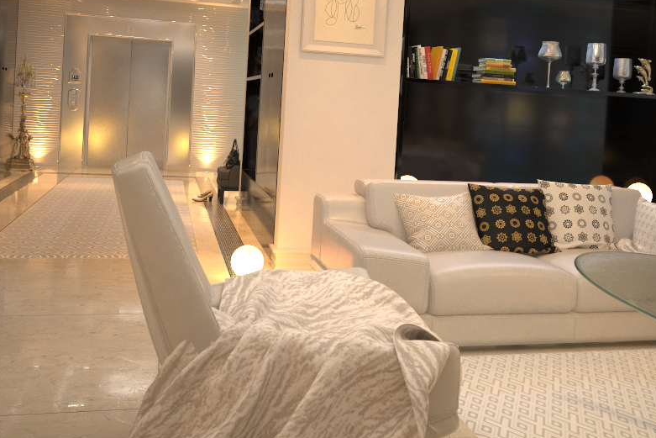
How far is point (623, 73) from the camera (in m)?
6.288
